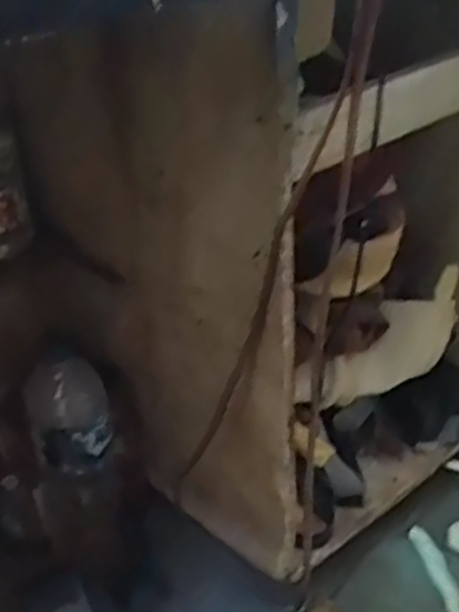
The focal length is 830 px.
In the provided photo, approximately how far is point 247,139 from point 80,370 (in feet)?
1.074

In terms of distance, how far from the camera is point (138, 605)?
2.953ft

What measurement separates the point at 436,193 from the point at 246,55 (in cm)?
32.8

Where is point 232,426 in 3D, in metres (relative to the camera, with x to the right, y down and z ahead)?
(0.003, 0.120, 0.813)

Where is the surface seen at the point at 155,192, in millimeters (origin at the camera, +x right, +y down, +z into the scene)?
(-67, -102, 767)

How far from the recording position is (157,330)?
33.53 inches

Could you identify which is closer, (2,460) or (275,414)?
(275,414)

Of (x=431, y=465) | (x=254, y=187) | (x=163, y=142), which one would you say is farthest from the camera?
(x=431, y=465)

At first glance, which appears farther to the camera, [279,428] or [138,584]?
[138,584]

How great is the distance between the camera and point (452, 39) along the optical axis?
592 millimetres

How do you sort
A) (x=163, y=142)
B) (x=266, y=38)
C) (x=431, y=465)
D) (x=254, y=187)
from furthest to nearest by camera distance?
(x=431, y=465) > (x=163, y=142) > (x=254, y=187) > (x=266, y=38)

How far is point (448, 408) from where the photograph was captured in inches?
40.75

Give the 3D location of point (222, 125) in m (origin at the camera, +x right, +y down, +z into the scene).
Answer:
(-0.005, -0.136, 0.644)

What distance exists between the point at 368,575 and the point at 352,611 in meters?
0.056

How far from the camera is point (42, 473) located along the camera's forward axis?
35.92 inches

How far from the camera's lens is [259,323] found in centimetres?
72.3

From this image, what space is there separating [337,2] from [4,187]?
0.366 m

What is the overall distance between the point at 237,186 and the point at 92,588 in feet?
1.583

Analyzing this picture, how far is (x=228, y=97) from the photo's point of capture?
623 millimetres

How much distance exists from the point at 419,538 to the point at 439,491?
75 millimetres

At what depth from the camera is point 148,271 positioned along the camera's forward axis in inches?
32.74

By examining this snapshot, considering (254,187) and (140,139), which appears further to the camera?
(140,139)

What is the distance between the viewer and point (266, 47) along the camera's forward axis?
582 mm
